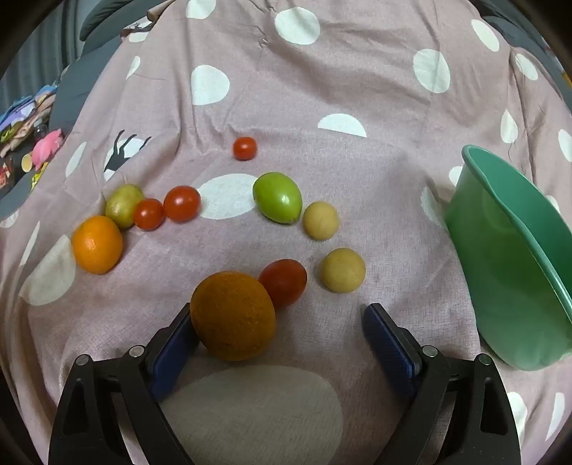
### Would `dist(the dark tomato at 245,146) < dist(the small red tomato at 285,278)` evaluate to true, with dist measured from the camera?
no

### Which of the pale yellow ball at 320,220 or the dark tomato at 245,146 sits with a smaller gap to the image's upper border?
the dark tomato

